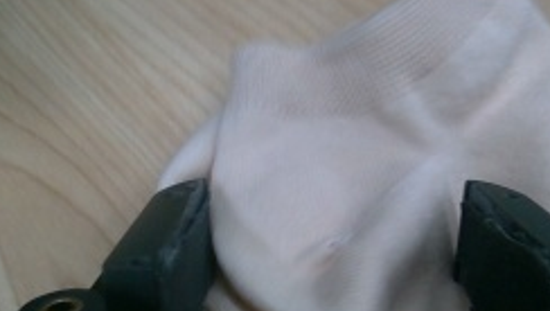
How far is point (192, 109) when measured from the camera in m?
0.134

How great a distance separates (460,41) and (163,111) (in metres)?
0.076

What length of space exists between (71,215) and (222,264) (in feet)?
0.155

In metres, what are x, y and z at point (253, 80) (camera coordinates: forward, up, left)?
(0.115, 0.017, 0.005)

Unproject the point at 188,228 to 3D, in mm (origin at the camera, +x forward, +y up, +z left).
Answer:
(78, -12, 14)

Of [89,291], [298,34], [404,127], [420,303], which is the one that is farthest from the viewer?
[298,34]

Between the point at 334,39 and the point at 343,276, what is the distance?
5.9 centimetres

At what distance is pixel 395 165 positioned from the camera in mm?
102

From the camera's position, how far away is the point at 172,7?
0.154m

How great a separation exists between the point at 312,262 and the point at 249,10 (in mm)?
91

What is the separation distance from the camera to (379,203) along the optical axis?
96 millimetres

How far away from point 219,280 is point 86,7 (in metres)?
0.104

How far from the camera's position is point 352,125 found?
0.109m

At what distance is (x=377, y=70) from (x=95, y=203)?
0.074 meters

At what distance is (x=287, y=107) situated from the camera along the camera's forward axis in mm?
112

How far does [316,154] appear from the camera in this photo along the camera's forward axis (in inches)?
4.08

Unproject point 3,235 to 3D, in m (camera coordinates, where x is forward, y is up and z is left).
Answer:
(0.116, -0.019, 0.063)

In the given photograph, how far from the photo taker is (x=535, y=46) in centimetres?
11.4

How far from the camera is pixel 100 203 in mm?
120

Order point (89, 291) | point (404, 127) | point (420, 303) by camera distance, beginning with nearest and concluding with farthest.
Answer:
point (89, 291) < point (420, 303) < point (404, 127)

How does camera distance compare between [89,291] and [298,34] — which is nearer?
[89,291]

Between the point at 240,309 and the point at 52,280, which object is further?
the point at 52,280

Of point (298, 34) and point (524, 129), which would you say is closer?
point (524, 129)
